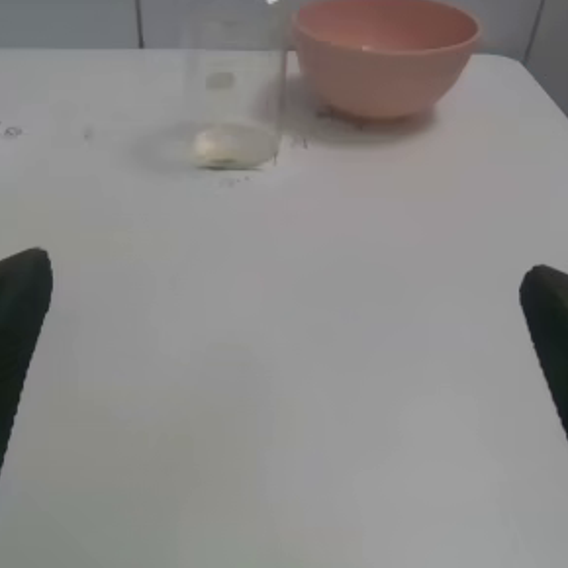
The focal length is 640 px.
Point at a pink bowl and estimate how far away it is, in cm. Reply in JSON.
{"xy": [414, 36], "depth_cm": 55.7}
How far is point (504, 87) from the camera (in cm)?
58.9
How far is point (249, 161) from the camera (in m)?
0.475
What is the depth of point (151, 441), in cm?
28.9
